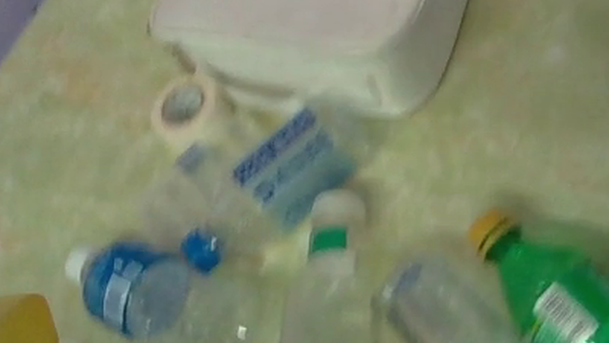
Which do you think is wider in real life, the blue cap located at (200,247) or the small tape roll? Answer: the small tape roll
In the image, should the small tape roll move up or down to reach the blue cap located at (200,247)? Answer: down
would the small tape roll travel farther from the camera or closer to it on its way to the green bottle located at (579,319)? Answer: closer
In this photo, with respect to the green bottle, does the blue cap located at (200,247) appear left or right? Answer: left
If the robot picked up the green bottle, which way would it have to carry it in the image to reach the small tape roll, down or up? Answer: up
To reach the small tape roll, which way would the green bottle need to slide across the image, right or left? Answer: left
